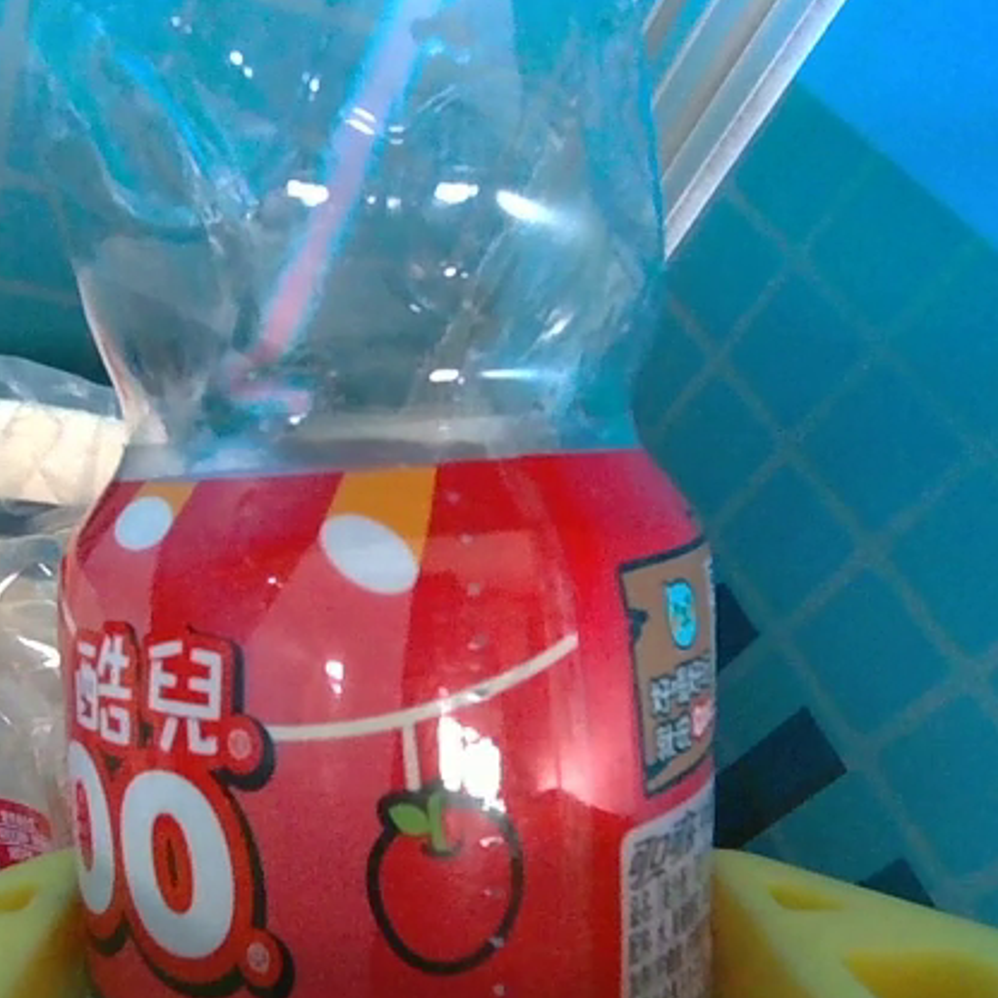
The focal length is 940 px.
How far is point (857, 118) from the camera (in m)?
0.239
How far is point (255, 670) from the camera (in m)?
0.063
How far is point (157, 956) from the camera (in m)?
0.068
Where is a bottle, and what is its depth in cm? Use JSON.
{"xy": [392, 591], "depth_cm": 6.3}
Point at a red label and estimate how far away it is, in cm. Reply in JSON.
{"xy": [392, 711], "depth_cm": 6.2}
